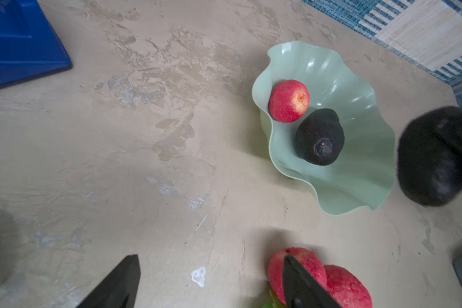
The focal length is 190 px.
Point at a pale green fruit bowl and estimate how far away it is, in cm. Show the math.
Location: (351, 184)
Opposite edges: (301, 41), (351, 210)
Span in pixels = sqrt((351 - 301)^2 + (210 - 41)^2) = 176 px
Physical span: about 22.0 cm
Distance = focal length * physical span / span in pixels = 190 * 22.0 / 176 = 23.8 cm
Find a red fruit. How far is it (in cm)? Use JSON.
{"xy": [291, 98], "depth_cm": 25.1}
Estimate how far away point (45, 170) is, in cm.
18.2
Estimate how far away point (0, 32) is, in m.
0.157
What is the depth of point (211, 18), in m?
0.319
